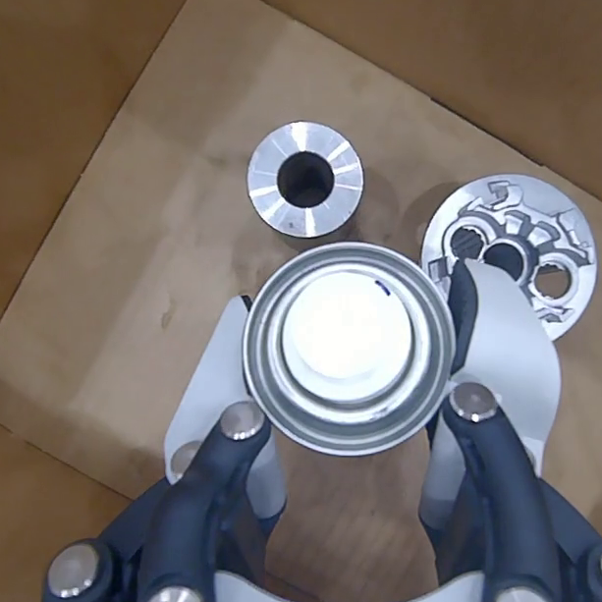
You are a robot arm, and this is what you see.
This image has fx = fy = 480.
Operator: What's the z-distance of the can from the camera in centimetres? No need to be exact. Use a full sentence.
Robot: Seen from the camera, the can lies at a depth of 9 centimeters.
Operator: how wide the can is in centimetres? No need to be exact. Use a full sentence.
Robot: The can is approximately 4 centimeters in width.
